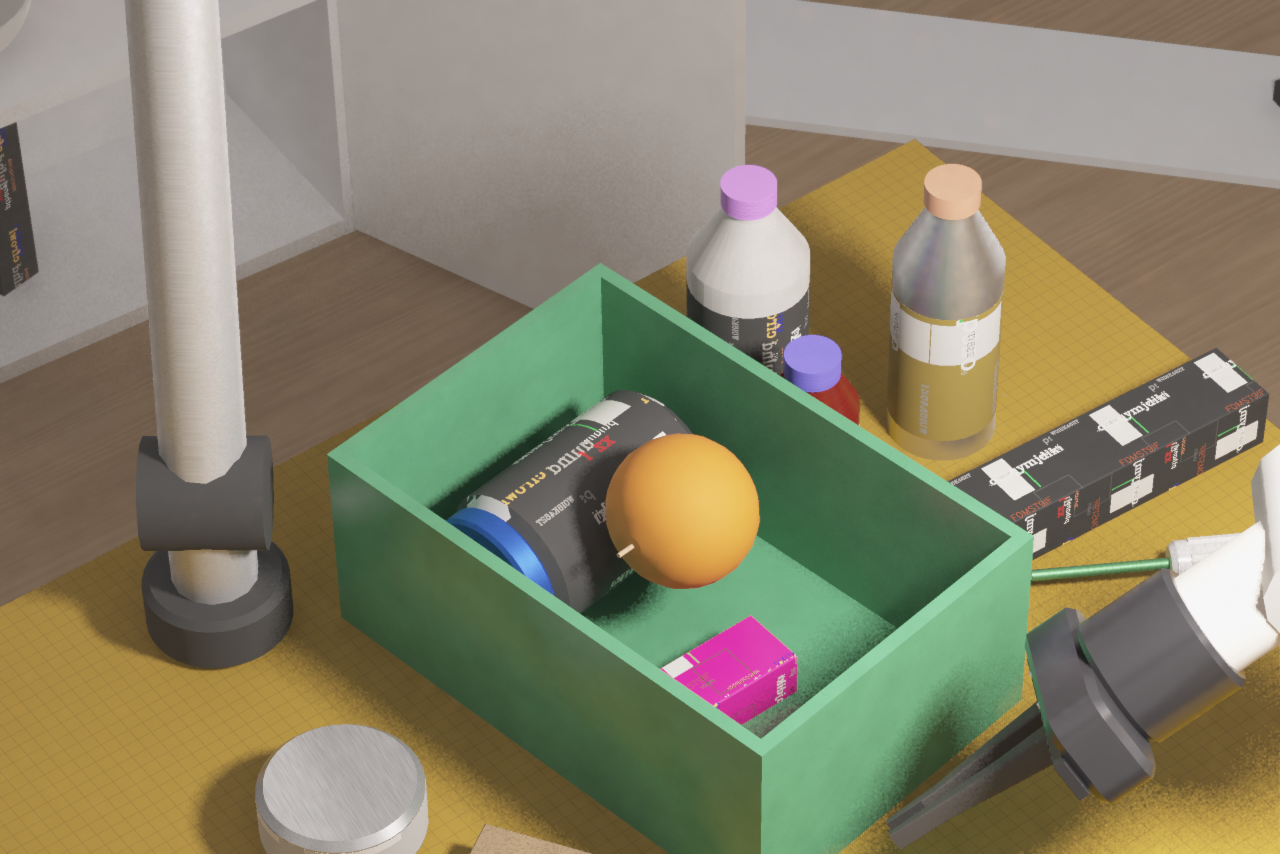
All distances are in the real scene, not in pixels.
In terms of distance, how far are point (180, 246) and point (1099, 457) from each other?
0.516 metres

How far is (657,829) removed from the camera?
2098 millimetres

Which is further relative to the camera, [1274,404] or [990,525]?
[1274,404]

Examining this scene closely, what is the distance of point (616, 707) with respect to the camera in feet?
6.768

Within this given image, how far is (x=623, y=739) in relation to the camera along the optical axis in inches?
81.68

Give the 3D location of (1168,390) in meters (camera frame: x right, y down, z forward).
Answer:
(0.287, -0.020, 2.285)

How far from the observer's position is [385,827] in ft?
6.794

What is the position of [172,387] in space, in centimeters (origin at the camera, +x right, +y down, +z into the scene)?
(-23.4, -2.0, 210.5)

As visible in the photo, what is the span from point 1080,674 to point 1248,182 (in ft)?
5.428

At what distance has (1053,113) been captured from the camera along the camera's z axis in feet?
11.794

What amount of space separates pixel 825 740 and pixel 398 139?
1453 mm

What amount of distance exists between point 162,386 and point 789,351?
33.1 cm

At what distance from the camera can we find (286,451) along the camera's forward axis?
10.894 ft

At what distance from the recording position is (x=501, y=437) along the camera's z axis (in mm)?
2239

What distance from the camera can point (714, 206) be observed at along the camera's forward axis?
127.08 inches

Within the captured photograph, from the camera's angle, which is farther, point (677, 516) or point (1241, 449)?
point (1241, 449)

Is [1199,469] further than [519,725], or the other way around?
[1199,469]
